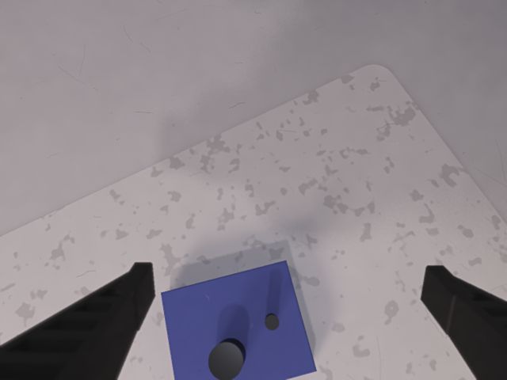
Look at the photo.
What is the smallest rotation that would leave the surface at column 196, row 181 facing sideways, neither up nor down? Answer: Roughly 90°.
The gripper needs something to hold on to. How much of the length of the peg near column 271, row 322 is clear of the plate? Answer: Roughly 2.5cm.
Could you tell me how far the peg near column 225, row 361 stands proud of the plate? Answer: Roughly 2.0cm.
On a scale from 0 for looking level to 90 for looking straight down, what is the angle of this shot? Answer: Roughly 72°.
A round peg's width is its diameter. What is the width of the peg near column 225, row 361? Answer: Roughly 1.4cm.
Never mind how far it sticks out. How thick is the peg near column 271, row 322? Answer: Roughly 0.6cm.
